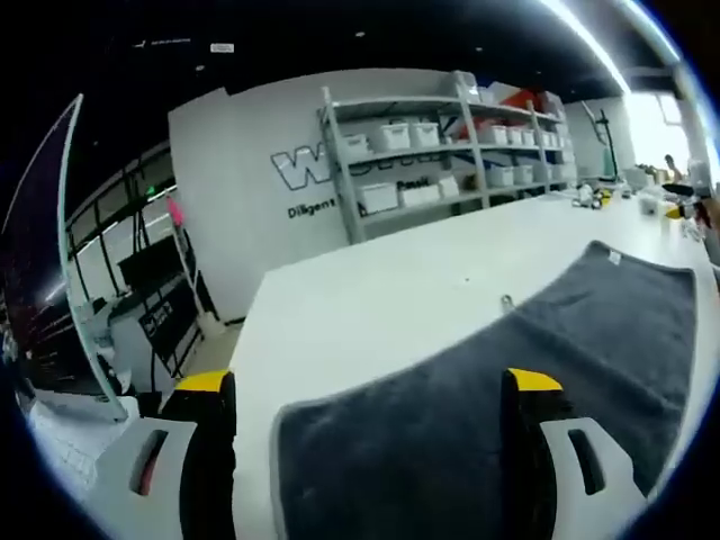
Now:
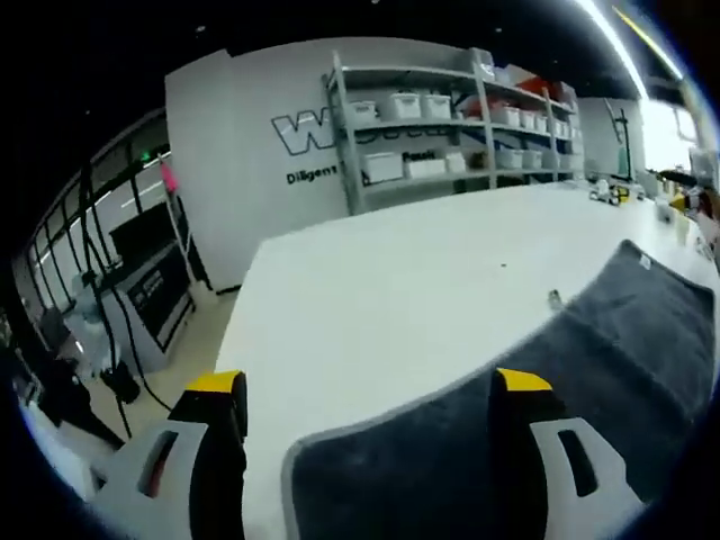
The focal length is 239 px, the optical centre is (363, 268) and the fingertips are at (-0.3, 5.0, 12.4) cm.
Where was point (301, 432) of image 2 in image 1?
[285, 402]
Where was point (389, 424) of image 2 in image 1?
[349, 396]
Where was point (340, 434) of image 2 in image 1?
[315, 403]
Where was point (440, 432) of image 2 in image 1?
[391, 403]
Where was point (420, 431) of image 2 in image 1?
[375, 402]
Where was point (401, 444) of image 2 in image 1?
[357, 410]
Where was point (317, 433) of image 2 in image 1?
[299, 402]
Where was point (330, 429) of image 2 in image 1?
[307, 400]
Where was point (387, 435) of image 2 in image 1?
[348, 404]
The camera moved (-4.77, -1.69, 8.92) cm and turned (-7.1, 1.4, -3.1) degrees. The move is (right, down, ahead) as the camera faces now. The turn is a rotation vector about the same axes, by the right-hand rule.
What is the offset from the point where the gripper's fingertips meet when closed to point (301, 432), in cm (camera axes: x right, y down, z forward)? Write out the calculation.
Match in image 1: (285, 402)
Lens distortion: too large to triangulate
Estimated depth ≈ 17.3 cm
Right of the camera ≈ -5.6 cm
Down from the camera ≈ 14.8 cm
Offset = (right, down, depth) - fingertips = (-5.6, 14.8, 17.3) - (-0.3, 5.0, 12.4) = (-5.3, 9.8, 4.9) cm
Between the fingers? no
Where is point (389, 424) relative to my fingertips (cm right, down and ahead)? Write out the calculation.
Match in image 1: (349, 396)
Lens distortion: too large to triangulate
Estimated depth ≈ 16.5 cm
Right of the camera ≈ 2.1 cm
Down from the camera ≈ 12.8 cm
Offset = (right, down, depth) - fingertips = (2.1, 12.8, 16.5) - (-0.3, 5.0, 12.4) = (2.4, 7.8, 4.1) cm
Between the fingers? no
